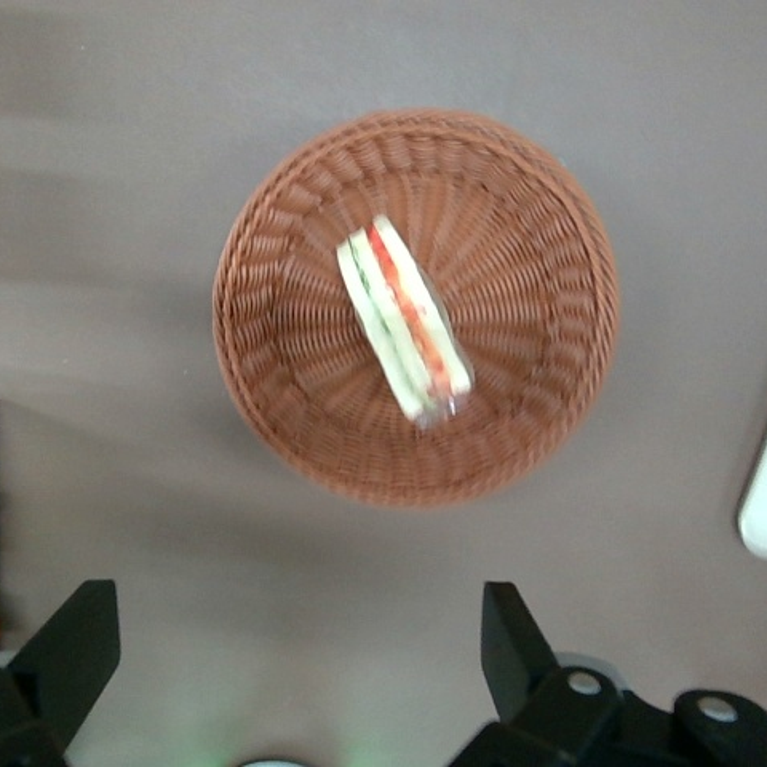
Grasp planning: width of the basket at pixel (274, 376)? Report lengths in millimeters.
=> 291 millimeters.
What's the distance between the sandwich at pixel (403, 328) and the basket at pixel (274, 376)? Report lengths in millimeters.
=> 137 millimeters.
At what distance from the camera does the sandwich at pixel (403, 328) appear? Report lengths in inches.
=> 16.2 inches.
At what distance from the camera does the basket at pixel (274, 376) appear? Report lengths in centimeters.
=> 50.3 centimeters.
